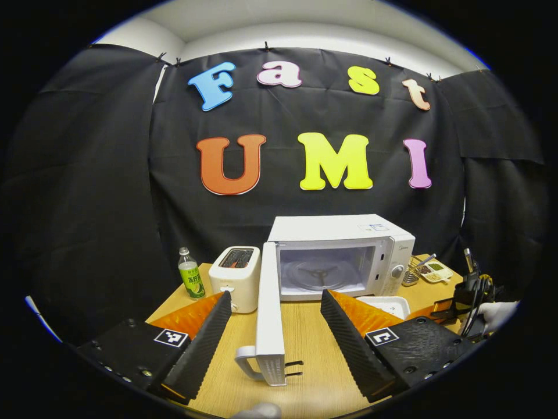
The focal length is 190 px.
depth of the pale wooden table at (311,343)
(A) 68.6 cm
(B) 6.9 cm
(C) 32.0 cm
(D) 14.9 cm
Answer: C
depth of the spot at (226,287)
(A) 78.0 cm
(B) 40.4 cm
Answer: B
depth of the spot at (134,292)
(A) 54.1 cm
(B) 178.6 cm
(C) 98.3 cm
(D) 324.3 cm
Answer: A
